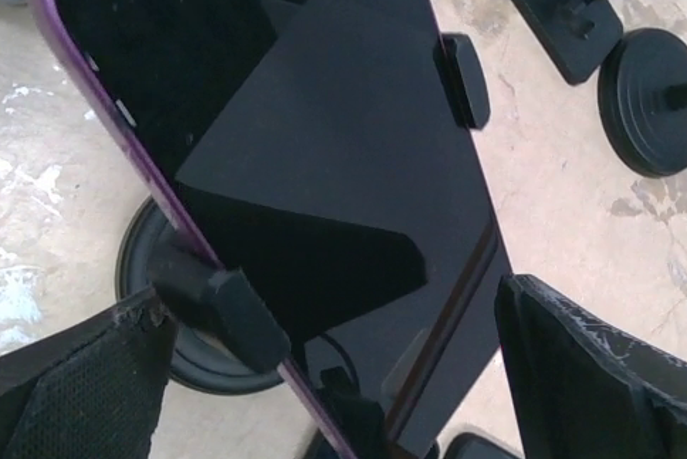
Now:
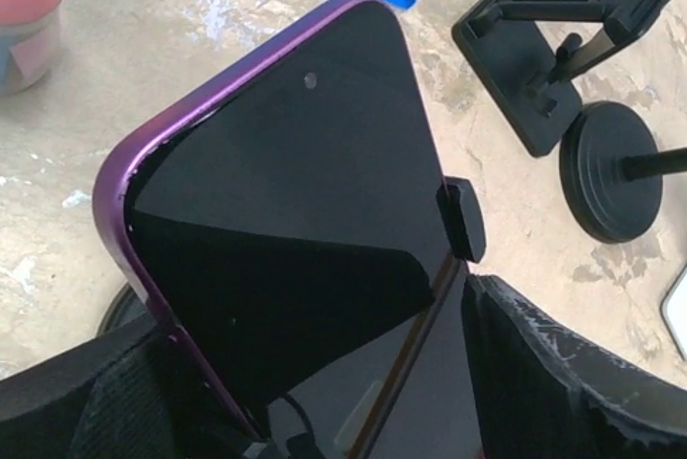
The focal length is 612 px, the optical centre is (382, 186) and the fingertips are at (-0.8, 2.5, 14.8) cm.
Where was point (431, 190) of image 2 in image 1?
[427, 49]
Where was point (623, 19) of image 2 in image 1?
out of view
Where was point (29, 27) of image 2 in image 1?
out of view
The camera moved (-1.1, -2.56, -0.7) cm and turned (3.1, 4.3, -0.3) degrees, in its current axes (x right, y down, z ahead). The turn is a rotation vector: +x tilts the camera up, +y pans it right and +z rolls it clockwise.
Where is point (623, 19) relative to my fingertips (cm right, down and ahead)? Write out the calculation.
Match in image 1: out of view, so can't triangulate
Depth ≈ 34.1 cm
Right of the camera = (x − centre x) × depth / focal length = (623 − 382) × 34.1 / 612 = 13.4 cm
Down from the camera = (y − centre y) × depth / focal length = (19 − 186) × 34.1 / 612 = -9.3 cm
From the fingertips = (right, down, depth) − fingertips = (13.4, -9.3, 34.1) − (-0.8, 2.5, 14.8) = (14.2, -11.8, 19.3) cm
Would closing now pinch that exact spot? no
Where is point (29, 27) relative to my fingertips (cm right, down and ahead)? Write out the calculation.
Match in image 1: out of view, so can't triangulate
Depth ≈ 19.3 cm
Right of the camera ≈ -11.3 cm
Down from the camera ≈ -5.1 cm
From the fingertips = (right, down, depth) − fingertips = (-11.3, -5.1, 19.3) − (-0.8, 2.5, 14.8) = (-10.5, -7.6, 4.5) cm
Would closing now pinch that exact spot? no
